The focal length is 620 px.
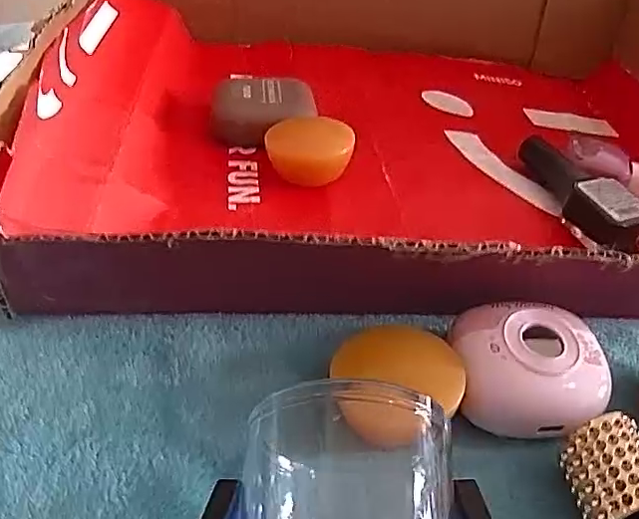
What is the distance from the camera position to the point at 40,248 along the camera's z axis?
161mm

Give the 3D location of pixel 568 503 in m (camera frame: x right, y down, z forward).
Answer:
(0.071, 0.068, 0.155)

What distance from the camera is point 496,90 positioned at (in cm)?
38.7

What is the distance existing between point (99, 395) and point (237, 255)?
0.188 ft

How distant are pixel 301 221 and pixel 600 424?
133mm

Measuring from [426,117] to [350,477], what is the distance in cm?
26.6

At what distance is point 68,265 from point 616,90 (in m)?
0.39

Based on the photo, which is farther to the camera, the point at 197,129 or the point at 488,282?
the point at 197,129

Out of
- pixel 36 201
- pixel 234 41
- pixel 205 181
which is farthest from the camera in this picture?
pixel 234 41

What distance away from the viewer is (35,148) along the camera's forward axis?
0.671 ft

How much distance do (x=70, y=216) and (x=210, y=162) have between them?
83mm

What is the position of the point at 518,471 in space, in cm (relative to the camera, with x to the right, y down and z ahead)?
(5.8, 6.0, 16.3)

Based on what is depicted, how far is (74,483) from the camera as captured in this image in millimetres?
144

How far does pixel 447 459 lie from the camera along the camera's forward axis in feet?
0.35

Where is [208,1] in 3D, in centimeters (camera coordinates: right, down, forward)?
(-7.2, -16.9, 37.1)

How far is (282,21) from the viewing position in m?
0.39

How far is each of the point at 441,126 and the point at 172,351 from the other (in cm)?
20.3

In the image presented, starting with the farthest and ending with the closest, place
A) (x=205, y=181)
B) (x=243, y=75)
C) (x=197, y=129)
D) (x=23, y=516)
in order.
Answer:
(x=243, y=75) > (x=197, y=129) > (x=205, y=181) > (x=23, y=516)

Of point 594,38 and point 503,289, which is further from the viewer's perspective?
point 594,38

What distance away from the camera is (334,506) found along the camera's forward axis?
3.49 inches

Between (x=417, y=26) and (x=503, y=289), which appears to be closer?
(x=503, y=289)

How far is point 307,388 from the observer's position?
0.336 ft

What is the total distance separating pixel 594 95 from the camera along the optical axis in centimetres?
40.8
